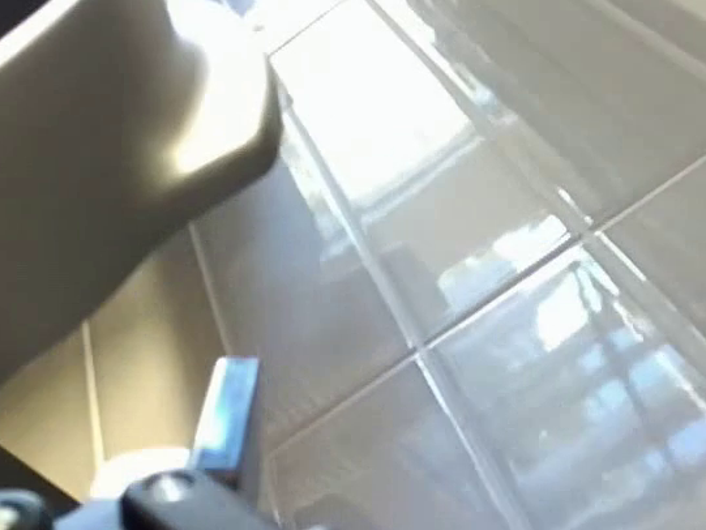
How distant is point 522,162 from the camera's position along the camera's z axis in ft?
1.84

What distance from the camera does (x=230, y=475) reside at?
12.3 cm

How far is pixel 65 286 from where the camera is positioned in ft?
0.37

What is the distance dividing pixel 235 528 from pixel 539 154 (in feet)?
1.56

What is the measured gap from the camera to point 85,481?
58.3 centimetres

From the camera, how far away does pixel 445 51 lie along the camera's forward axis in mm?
689

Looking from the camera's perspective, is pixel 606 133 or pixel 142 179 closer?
pixel 142 179

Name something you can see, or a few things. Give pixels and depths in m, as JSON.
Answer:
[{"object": "curved handle", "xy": [16, 212], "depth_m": 0.105}]

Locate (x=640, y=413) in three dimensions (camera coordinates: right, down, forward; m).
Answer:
(0.123, 0.064, 0.411)

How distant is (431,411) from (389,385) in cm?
3.4

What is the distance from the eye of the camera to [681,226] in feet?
1.52

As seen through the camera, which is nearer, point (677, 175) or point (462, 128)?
point (677, 175)

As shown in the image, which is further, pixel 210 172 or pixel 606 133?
pixel 606 133

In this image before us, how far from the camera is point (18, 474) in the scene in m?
0.26

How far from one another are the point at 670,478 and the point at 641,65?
267 mm

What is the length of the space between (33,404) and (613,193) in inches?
16.55

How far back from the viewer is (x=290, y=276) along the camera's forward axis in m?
0.61

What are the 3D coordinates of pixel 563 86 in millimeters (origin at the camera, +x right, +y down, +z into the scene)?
(127, -107, 584)
